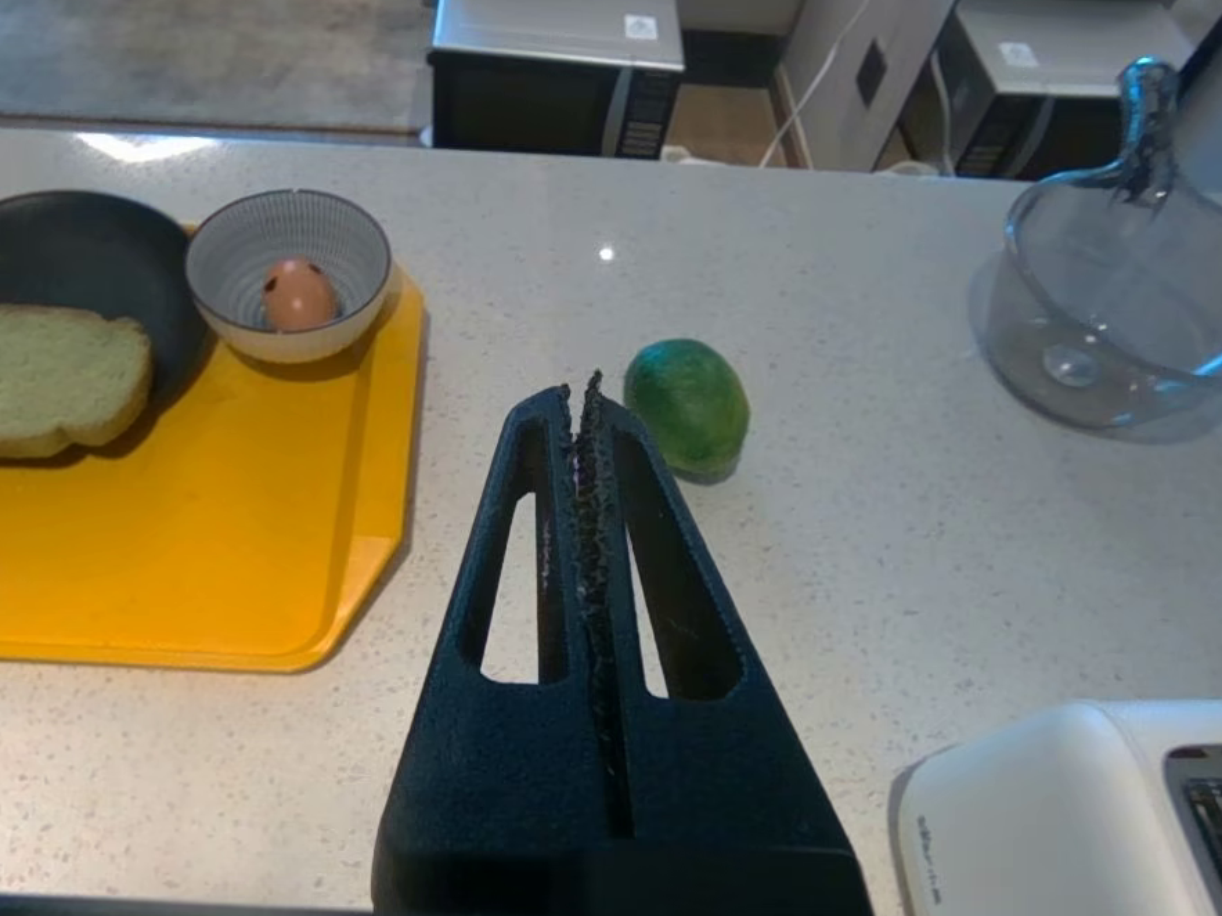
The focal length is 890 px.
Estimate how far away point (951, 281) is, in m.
0.622
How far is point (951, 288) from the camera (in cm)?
61.9
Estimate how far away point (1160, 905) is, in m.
0.260
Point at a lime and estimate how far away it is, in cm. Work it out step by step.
Pixel: (688, 404)
Edges: (648, 345), (735, 465)
Size in the image = sqrt((735 - 648)^2 + (465 - 345)^2) = 148 px
Physical size ≈ 8.2 cm
Depth = focal length * physical size / size in the image = 890 * 8.2 / 148 = 49.3 cm
